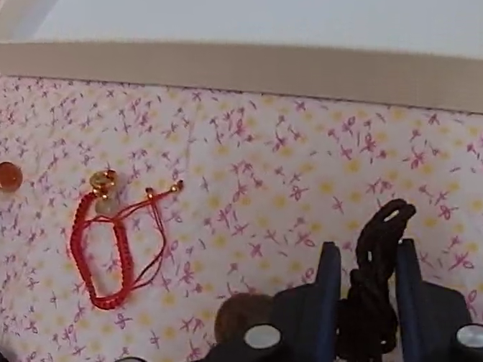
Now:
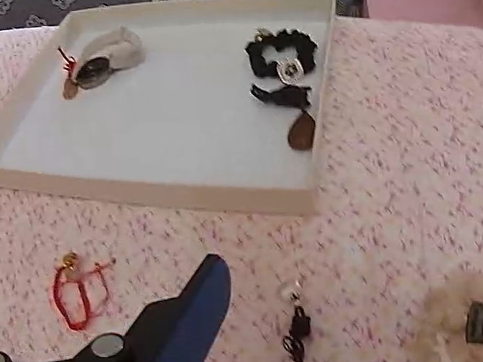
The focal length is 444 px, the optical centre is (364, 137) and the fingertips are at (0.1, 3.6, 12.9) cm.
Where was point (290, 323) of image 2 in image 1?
out of view
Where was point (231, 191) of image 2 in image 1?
[413, 61]
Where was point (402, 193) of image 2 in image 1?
out of view
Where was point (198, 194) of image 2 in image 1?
[349, 68]
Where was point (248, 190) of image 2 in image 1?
[446, 61]
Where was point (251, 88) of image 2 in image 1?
out of view
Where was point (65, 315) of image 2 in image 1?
[87, 279]
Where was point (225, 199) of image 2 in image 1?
[395, 80]
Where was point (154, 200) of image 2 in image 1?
[259, 84]
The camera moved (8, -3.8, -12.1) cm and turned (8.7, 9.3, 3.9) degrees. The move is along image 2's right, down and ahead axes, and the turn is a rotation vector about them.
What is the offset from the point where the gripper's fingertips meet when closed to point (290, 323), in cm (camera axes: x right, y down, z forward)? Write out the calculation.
Same point in image 1: out of view, so can't triangulate
Depth: about 24.8 cm
Right of the camera: about -4.4 cm
Down from the camera: about 11.2 cm
From the fingertips = (right, down, depth) - fingertips = (-4.4, 11.2, 24.8) - (0.1, 3.6, 12.9) = (-4.5, 7.6, 11.9) cm
Between the fingers? no
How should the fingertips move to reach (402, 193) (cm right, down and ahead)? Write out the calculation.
Same point in image 1: out of view, so can't triangulate
Depth: about 31.8 cm
Right of the camera = (x - centre x) * depth / focal length = (402 - 364) * 31.8 / 444 = 2.7 cm
Down from the camera = (y - centre y) * depth / focal length = (193 - 137) * 31.8 / 444 = 4.0 cm
From the fingertips = (right, down, depth) - fingertips = (2.7, 4.0, 31.8) - (0.1, 3.6, 12.9) = (2.6, 0.4, 18.9) cm
Between the fingers? no
